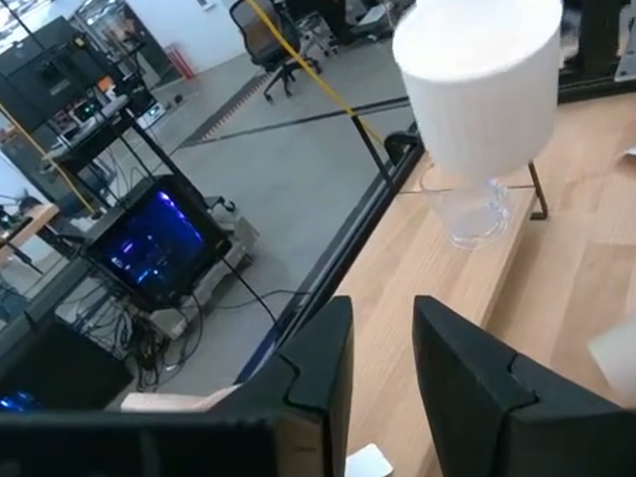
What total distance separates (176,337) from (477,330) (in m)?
2.376

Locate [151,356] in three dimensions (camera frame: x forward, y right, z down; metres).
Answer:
(2.369, -0.847, 0.602)

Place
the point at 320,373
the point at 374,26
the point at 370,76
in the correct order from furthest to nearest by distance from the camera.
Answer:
the point at 374,26 → the point at 370,76 → the point at 320,373

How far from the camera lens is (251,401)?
6.1 centimetres

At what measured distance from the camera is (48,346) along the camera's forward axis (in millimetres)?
2118

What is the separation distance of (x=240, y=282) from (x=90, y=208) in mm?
989

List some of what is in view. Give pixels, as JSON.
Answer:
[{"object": "tiny clear cup", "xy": [473, 212]}]

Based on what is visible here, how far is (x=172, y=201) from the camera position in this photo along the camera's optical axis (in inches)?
91.41

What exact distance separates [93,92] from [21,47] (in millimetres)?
372

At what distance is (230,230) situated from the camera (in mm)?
2555

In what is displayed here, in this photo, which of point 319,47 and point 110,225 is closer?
point 110,225

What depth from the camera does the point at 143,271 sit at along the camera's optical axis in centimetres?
226.3

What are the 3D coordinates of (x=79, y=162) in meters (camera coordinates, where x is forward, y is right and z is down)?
(2.601, -1.324, -0.419)

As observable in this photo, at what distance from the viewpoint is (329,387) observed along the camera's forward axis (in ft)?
0.212

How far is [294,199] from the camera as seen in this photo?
2913 mm

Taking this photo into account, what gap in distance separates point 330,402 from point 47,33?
9.704 feet

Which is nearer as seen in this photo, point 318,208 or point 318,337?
point 318,337

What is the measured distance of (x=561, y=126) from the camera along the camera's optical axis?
0.635m
